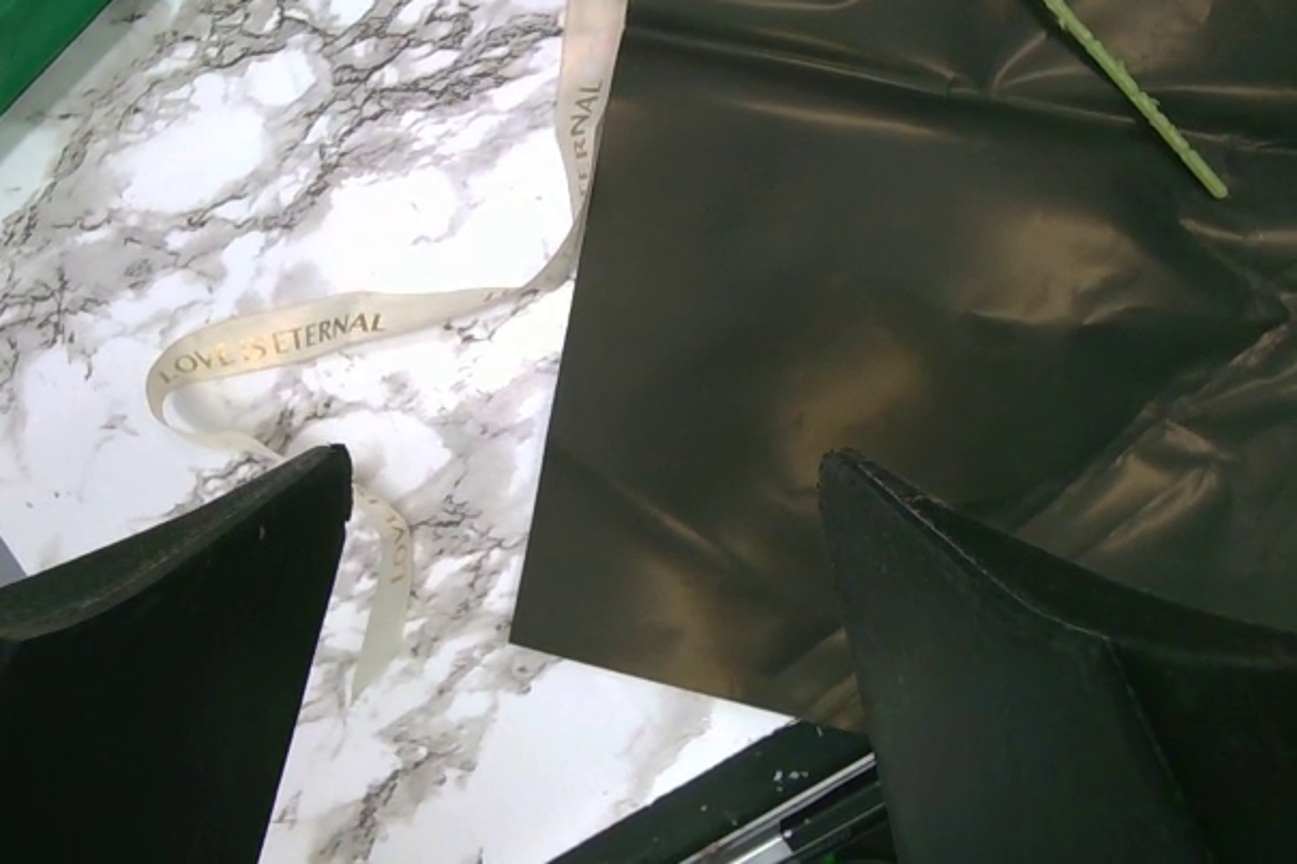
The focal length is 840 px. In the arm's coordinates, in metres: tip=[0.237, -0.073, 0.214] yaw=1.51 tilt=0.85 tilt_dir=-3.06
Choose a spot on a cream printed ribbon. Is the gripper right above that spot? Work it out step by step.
Cream printed ribbon: pixel (299, 333)
Going straight down, the gripper lands at: (675, 388)
Offset right in the picture ≈ -0.167 m
Offset up in the picture ≈ 0.023 m
Picture right, in the arm's axes = (cos(yaw), sin(yaw)) = (cos(1.51), sin(1.51)) = (0.061, 0.998)
Picture up, in the arm's axes = (-sin(yaw), cos(yaw)) = (-0.998, 0.061)
Move = offset right × picture right + offset up × picture up = -0.167 × (0.061, 0.998) + 0.023 × (-0.998, 0.061) = (-0.033, -0.165) m
New position = tip + move = (0.237, -0.073) + (-0.033, -0.165) = (0.204, -0.238) m
Length of the move = √((-0.033)² + (-0.165)²) = 0.168 m
Lined up (within 0.02 m)? 0.168 ≥ 0.02, so no
